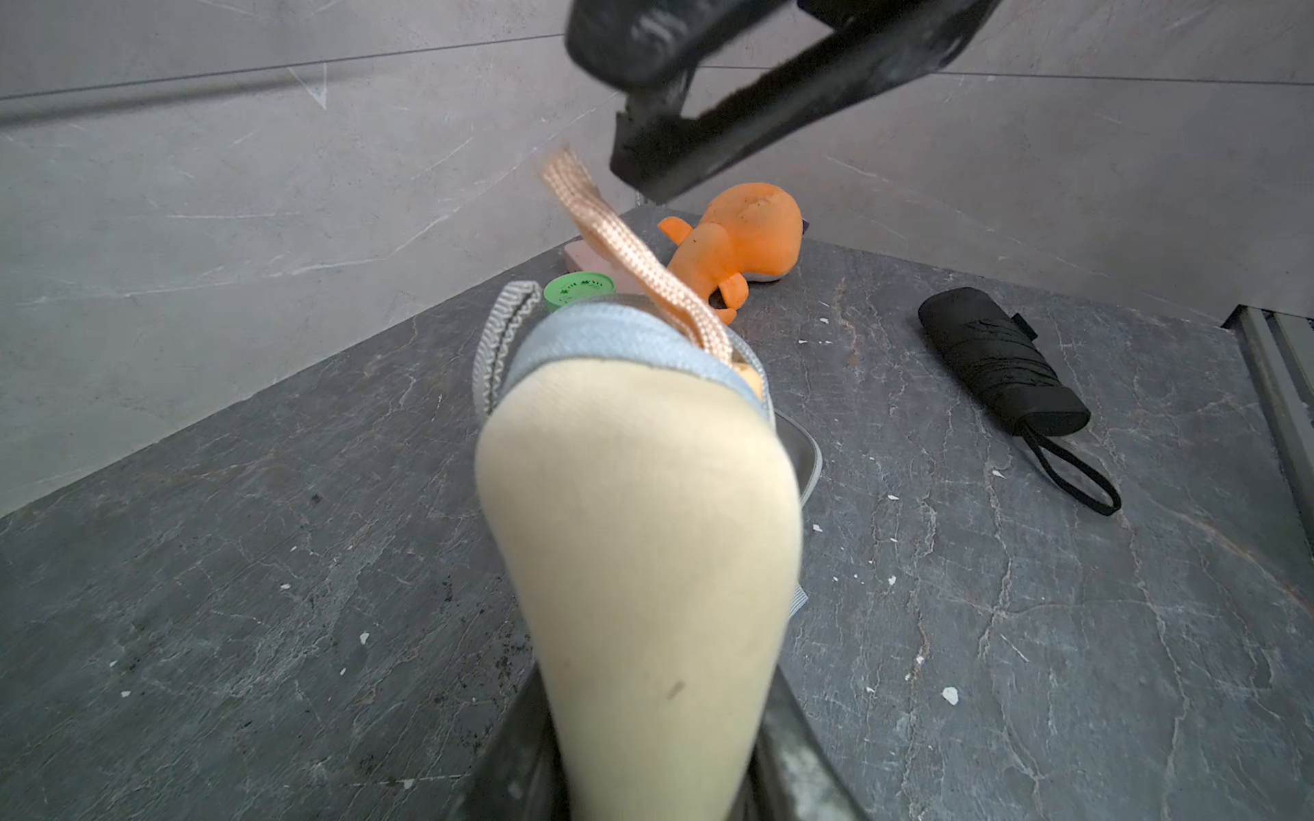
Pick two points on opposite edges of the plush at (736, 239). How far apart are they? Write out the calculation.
Physical size ≈ 10.4 cm
Opposite edges: (708, 207), (773, 281)
Apparent size = √((773 − 708)² + (281 − 207)²) = 98 px
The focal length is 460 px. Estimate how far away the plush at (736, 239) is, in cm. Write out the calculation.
Distance = focal length × physical size ÷ apparent size = 460 × 10.4 ÷ 98 = 48.8 cm
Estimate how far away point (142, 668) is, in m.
0.24
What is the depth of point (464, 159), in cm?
53.5
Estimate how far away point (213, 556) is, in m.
0.29
